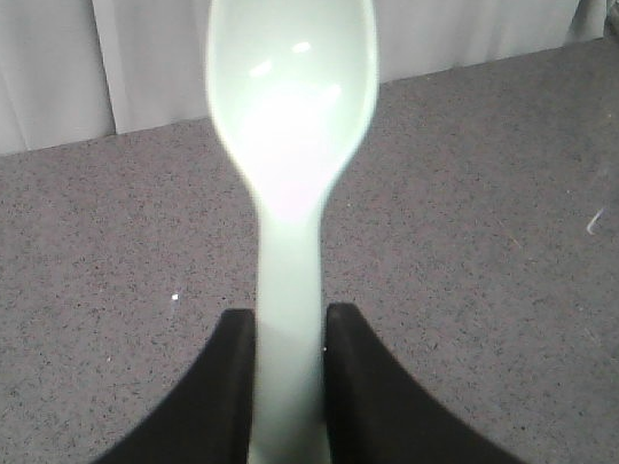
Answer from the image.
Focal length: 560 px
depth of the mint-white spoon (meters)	0.139
